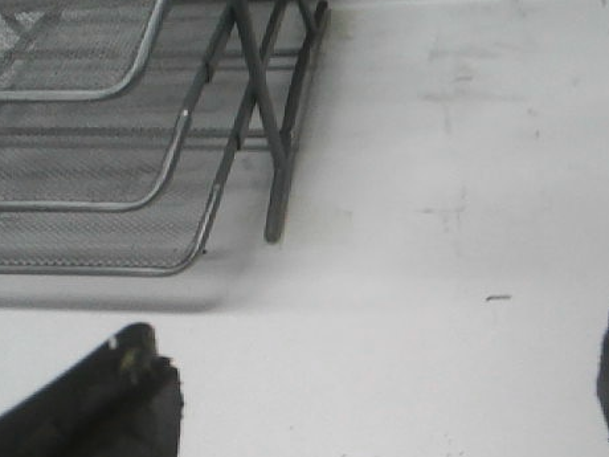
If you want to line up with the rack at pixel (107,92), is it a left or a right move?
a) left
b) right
a
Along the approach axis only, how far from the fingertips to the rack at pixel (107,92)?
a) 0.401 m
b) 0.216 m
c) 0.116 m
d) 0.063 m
b
